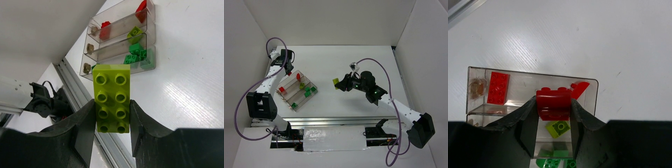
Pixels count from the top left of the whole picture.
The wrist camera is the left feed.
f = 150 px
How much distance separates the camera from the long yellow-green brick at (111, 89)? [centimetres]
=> About 12.6 centimetres.
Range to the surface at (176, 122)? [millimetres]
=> Its depth is about 317 millimetres.
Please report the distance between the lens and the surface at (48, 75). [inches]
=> Roughly 28.8 inches.
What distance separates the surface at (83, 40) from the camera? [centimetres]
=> That's 65.7 centimetres.
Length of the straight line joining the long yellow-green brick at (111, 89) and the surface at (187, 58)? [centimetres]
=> Around 29.3 centimetres, point to point.
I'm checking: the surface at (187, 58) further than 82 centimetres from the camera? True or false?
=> false
